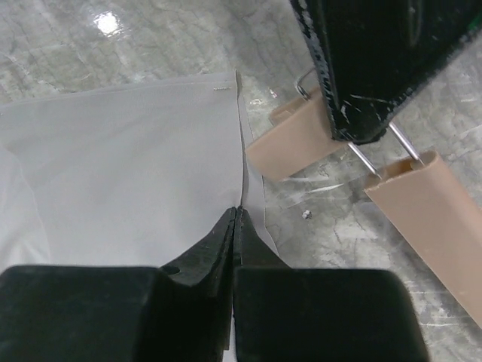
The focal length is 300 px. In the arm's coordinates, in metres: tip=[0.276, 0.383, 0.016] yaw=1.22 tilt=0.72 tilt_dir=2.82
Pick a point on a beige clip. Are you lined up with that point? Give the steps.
Beige clip: at (424, 200)
Where the gripper would land if it went straight down: (236, 214)
Error right in the picture ≈ 0.072 m
Error up in the picture ≈ 0.017 m
Picture right, in the arm's axes = (cos(yaw), sin(yaw)) = (cos(1.22), sin(1.22)) = (0.344, 0.939)
Picture up, in the arm's axes = (-sin(yaw), cos(yaw)) = (-0.939, 0.344)
Move = error right * picture right + error up * picture up = 0.072 * (0.344, 0.939) + 0.017 * (-0.939, 0.344) = (0.009, 0.073) m
Target = tip + move = (0.276, 0.383) + (0.009, 0.073) = (0.285, 0.456) m
Length of the move = sqrt(0.009^2 + 0.073^2) = 0.074 m
Lined up (within 0.02 m)? 0.074 >= 0.02, so no
